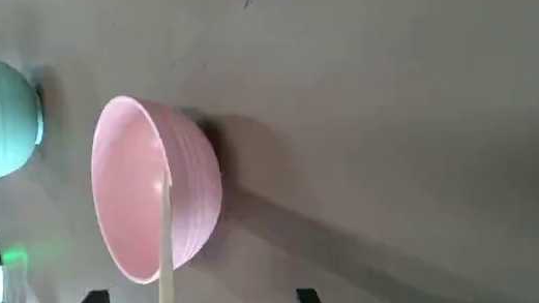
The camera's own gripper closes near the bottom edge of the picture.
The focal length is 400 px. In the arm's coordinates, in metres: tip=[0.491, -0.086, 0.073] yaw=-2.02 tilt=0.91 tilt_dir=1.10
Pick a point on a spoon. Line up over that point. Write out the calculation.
Spoon: at (166, 263)
Spot straight below the gripper: (331, 253)
Offset right in the picture ≈ 0.007 m (measured parallel to the ground, though from here the point appears left of the landing spot)
Offset up in the picture ≈ 0.021 m (measured parallel to the ground, though from here the point appears below the landing spot)
Picture right, in the arm's axes = (cos(yaw), sin(yaw)) = (cos(-2.02), sin(-2.02)) = (-0.434, -0.901)
Picture up, in the arm's axes = (-sin(yaw), cos(yaw)) = (0.901, -0.434)
Move = offset right * picture right + offset up * picture up = 0.007 * (-0.434, -0.901) + 0.021 * (0.901, -0.434) = (0.016, -0.015) m
Goal = tip + move = (0.491, -0.086) + (0.016, -0.015) = (0.507, -0.101) m
Distance to move = sqrt(0.016^2 + (-0.015)^2) = 0.022 m
Already lined up (within 0.02 m)? 0.022 >= 0.02, so no
